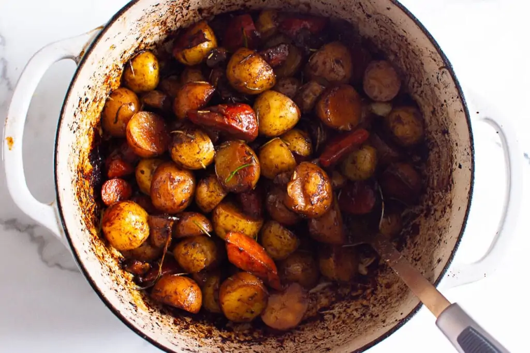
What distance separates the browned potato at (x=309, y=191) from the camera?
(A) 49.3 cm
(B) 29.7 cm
A
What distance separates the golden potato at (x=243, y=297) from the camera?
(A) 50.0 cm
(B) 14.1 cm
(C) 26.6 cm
A
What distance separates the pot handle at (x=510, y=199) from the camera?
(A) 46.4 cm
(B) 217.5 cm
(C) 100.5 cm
A
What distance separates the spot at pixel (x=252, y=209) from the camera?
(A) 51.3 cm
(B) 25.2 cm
A
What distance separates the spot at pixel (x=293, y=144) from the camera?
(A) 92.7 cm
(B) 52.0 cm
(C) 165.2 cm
B
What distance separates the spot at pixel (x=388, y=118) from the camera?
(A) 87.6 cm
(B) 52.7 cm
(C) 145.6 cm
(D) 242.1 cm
B
